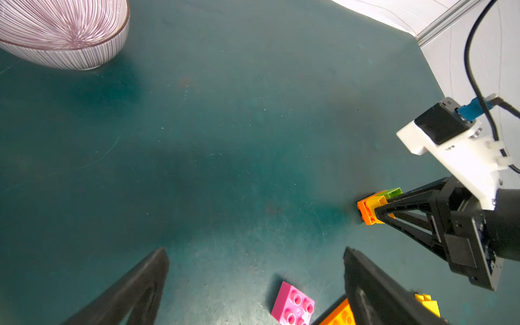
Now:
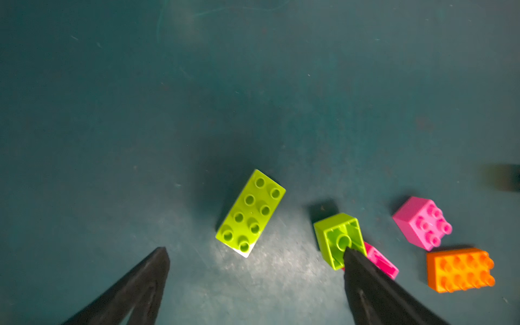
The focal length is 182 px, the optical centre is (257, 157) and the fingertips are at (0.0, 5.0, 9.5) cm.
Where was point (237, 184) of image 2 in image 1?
out of view
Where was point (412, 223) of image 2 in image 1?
[281, 319]
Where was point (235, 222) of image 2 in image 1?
out of view
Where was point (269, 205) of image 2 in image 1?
out of view
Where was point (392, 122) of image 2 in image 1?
[245, 221]
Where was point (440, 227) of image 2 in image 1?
[305, 308]
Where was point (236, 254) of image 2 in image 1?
out of view
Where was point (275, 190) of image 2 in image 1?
out of view
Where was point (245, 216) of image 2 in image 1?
out of view
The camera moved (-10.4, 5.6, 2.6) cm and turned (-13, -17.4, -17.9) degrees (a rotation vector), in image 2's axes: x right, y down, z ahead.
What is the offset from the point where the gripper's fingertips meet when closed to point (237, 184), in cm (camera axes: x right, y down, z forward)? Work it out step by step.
In image 1: out of view, so can't triangulate
Depth ≈ 15.9 cm
Right of the camera ≈ -1.7 cm
Down from the camera ≈ 2.2 cm
Offset = (right, down, depth) - fingertips = (-1.7, 2.2, 15.9) - (0.0, 5.0, 9.5) = (-1.7, -2.8, 6.4) cm
Is that point where the fingertips would close? no
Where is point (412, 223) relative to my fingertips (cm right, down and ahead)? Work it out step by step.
In image 1: (281, 319)
Lens distortion: small
With the camera's turn undone = (281, 319) rotated by (13, 17.4, 17.9) degrees = (291, 269)
Shift in x = 291 - 412 = -121 px
Pixels from centre = 291 - 257 = 34 px
Depth = (focal length · move right - pixels from centre · move ahead) / shift = (182 · (-10.4) - 34 · 2.6) / (-121) = (-1892.8 - 88.4) / (-121) = -1981.2 / (-121) = 16.4 cm
Right of the camera ≈ 14.0 cm
Down from the camera ≈ 5.5 cm
Offset = (right, down, depth) - fingertips = (14.0, 5.5, 16.4) - (0.0, 5.0, 9.5) = (14.0, 0.5, 6.9) cm
Is that point where the fingertips would close? no
